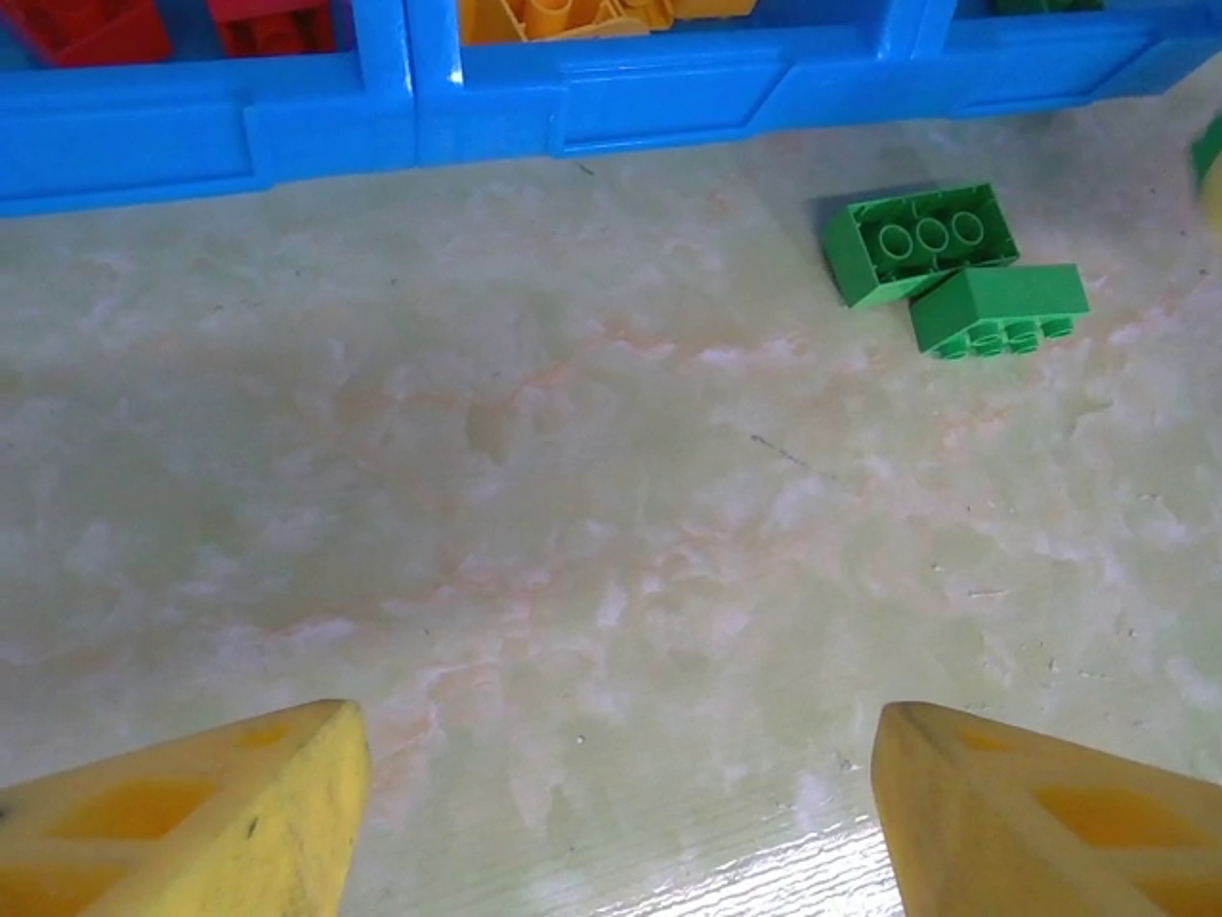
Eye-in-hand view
Taking the green lego seen at (888, 247) as the fixed target, in which direction, right or left, must the red lego seen at (69, 33) travel within the frame? Answer: right
With respect to the picture, does the green lego seen at (888, 247) head down or up to reach the red lego seen at (69, 33)? Answer: up
Which side of the green lego seen at (888, 247) is the blue tray seen at (193, 125) on in the image, left or right? Answer: left
